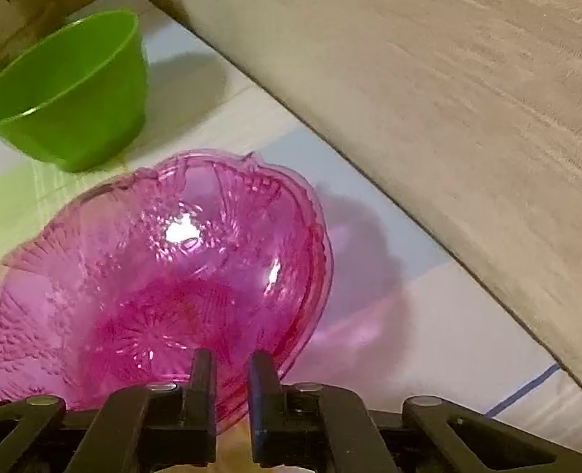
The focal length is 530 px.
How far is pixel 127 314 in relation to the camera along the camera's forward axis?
0.247 m

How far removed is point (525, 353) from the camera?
0.686 feet

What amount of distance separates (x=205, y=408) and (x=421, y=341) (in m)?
0.153

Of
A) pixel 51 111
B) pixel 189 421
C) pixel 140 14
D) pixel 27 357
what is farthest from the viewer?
pixel 140 14

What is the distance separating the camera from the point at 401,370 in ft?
0.728

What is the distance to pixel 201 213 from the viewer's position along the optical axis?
0.256 metres

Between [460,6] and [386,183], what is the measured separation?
148mm

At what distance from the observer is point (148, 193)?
11.14 inches

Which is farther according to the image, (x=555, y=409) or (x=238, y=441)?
(x=238, y=441)

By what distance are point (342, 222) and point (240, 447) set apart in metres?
0.130

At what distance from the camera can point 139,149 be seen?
0.399 m

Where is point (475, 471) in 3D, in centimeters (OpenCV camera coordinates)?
(2.7, 3.2, 6.8)

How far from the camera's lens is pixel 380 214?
286 millimetres

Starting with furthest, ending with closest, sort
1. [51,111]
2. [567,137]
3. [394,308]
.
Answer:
1. [51,111]
2. [394,308]
3. [567,137]

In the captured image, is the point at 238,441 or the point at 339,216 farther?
the point at 339,216

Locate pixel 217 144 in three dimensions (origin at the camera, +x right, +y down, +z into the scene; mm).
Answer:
(-51, -64, 372)

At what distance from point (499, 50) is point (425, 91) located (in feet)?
0.188

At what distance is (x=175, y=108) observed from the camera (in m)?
0.423

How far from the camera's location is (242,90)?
0.411 m

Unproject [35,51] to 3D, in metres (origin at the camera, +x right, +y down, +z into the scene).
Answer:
(-0.224, -0.167, 0.426)

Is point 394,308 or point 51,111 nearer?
point 394,308

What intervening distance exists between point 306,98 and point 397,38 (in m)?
0.147

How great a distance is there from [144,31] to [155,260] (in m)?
0.393
